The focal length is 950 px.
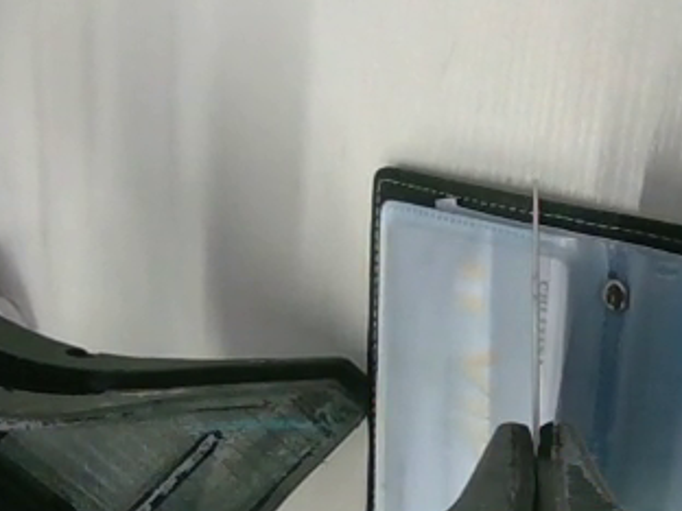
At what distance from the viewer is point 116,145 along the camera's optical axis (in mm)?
380

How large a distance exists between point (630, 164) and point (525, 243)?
0.029 m

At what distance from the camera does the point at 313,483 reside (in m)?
0.293

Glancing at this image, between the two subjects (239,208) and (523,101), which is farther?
(239,208)

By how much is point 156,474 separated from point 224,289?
0.292 ft

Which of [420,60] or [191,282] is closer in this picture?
[420,60]

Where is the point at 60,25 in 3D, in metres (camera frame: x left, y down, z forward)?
(0.106, -0.090, 0.412)

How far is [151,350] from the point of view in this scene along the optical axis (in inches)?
14.93

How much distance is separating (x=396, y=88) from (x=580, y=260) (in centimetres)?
7.6

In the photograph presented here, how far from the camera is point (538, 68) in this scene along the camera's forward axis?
0.199 meters

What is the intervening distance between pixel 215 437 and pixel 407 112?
0.094 m

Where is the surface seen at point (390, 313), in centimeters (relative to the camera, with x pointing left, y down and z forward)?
(-1.3, 1.4, 23.4)

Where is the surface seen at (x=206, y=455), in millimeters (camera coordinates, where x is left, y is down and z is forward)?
(32, 51, 246)

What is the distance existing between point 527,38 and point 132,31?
19.5 cm

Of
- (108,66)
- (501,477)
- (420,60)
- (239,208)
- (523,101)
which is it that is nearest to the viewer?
(501,477)

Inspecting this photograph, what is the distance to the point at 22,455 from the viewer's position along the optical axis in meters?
0.250

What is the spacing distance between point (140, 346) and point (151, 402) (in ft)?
0.475

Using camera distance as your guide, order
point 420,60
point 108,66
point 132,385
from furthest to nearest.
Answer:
point 108,66
point 132,385
point 420,60

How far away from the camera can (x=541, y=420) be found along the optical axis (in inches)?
7.59

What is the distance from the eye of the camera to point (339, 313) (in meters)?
0.270

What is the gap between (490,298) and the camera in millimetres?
206

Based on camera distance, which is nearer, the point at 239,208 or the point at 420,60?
the point at 420,60

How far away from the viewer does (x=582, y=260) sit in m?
0.185
